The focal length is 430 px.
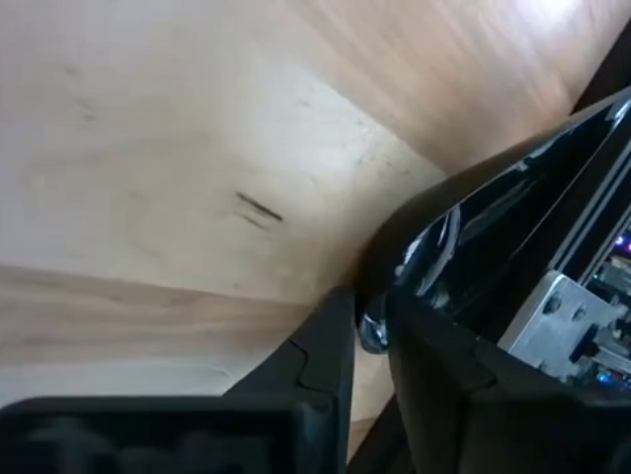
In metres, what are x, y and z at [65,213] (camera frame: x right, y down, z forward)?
(-0.040, -0.004, 0.070)

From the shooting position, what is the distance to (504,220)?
0.126m

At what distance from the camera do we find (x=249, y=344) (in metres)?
0.110

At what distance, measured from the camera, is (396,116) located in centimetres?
10.7

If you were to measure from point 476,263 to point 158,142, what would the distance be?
0.320 ft

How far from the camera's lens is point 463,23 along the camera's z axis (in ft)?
0.347

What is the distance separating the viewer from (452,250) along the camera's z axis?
119 mm

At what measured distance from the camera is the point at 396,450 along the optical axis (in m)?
0.165

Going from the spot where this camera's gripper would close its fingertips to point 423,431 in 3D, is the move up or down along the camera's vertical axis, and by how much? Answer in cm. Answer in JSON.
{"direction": "down", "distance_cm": 1.9}

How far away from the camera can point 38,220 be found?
2.67 inches

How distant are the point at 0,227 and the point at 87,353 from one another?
3.0 cm

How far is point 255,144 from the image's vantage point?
0.086 metres

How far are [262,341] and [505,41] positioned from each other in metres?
0.108

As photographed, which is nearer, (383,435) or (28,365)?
(28,365)

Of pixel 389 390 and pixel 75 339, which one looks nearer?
pixel 75 339

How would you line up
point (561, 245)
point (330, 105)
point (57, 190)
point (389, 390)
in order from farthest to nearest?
point (389, 390)
point (561, 245)
point (330, 105)
point (57, 190)

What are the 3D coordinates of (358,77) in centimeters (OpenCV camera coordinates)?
(1.0, -3.5, 9.4)

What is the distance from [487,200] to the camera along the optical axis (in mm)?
116

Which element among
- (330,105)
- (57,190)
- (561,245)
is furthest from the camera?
(561,245)

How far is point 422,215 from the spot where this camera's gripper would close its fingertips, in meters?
0.027

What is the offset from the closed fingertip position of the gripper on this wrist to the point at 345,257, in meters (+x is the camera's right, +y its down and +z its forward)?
(-0.007, -0.013, 0.009)

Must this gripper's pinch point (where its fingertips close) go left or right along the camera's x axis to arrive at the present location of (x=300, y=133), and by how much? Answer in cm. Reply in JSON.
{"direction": "left", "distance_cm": 1.9}

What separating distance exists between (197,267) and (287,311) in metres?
0.032

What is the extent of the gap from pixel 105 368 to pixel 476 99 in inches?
4.63

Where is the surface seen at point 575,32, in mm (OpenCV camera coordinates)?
(87, -69, 138)

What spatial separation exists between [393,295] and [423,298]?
0.021 meters

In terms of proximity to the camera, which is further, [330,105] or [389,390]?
[389,390]
